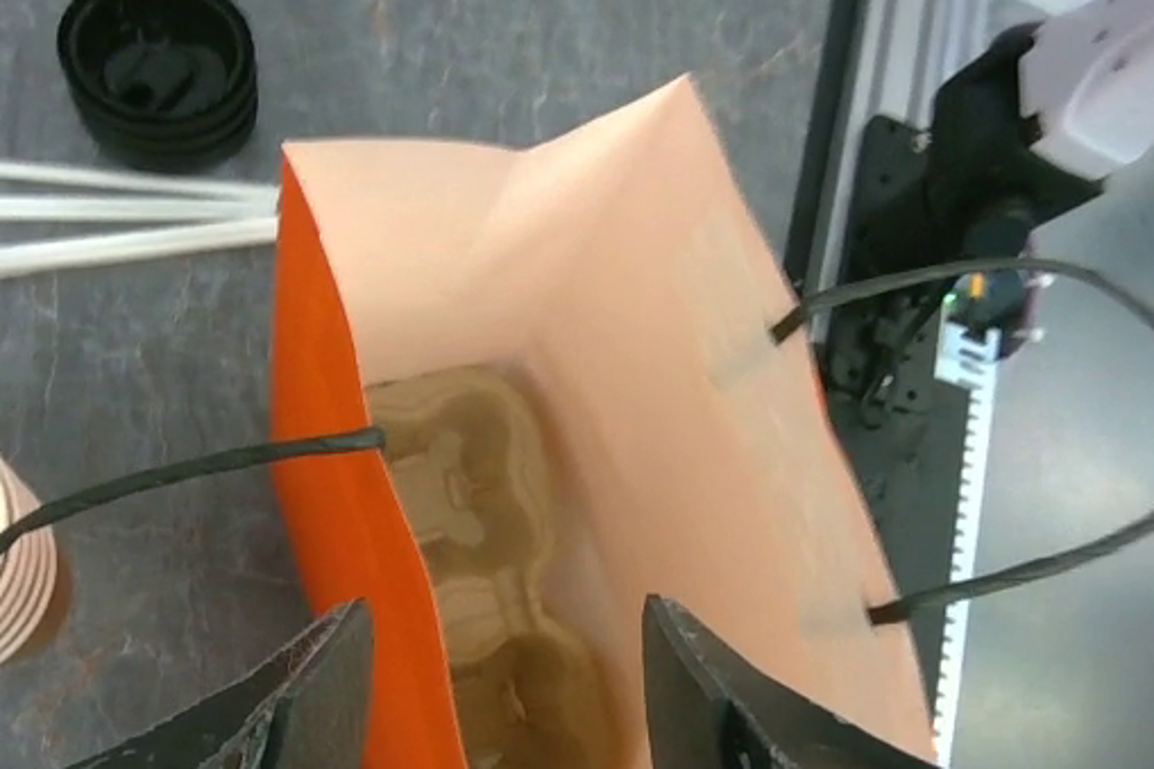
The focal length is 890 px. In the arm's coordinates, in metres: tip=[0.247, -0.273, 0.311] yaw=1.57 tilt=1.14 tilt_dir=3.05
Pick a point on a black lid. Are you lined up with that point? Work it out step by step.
Black lid: at (155, 51)
Where the gripper would land if lowered vertically: (389, 699)
Error right in the picture ≈ -0.128 m
Error up in the picture ≈ 0.312 m
Picture right, in the arm's axes = (cos(yaw), sin(yaw)) = (cos(1.57), sin(1.57)) = (0.001, 1.000)
Picture up, in the arm's axes = (-sin(yaw), cos(yaw)) = (-1.000, 0.001)
Move = error right × picture right + error up × picture up = -0.128 × (0.001, 1.000) + 0.312 × (-1.000, 0.001) = (-0.312, -0.128) m
Target = tip + move = (0.247, -0.273) + (-0.312, -0.128) = (-0.065, -0.401) m
Distance to move = √((-0.312)² + (-0.128)²) = 0.337 m
Lined up (within 0.02 m)? 0.337 ≥ 0.02, so no
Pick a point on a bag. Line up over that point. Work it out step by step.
Bag: at (595, 266)
Where the gripper would land if lowered vertically: (389, 699)
Error right in the picture ≈ 0.051 m
Error up in the picture ≈ 0.131 m
Picture right, in the arm's axes = (cos(yaw), sin(yaw)) = (cos(1.57), sin(1.57)) = (0.001, 1.000)
Picture up, in the arm's axes = (-sin(yaw), cos(yaw)) = (-1.000, 0.001)
Move = error right × picture right + error up × picture up = 0.051 × (0.001, 1.000) + 0.131 × (-1.000, 0.001) = (-0.131, 0.051) m
Target = tip + move = (0.247, -0.273) + (-0.131, 0.051) = (0.116, -0.222) m
Distance to move = √((-0.131)² + 0.051²) = 0.141 m
Lined up already (within 0.02 m)? 0.141 ≥ 0.02, so no
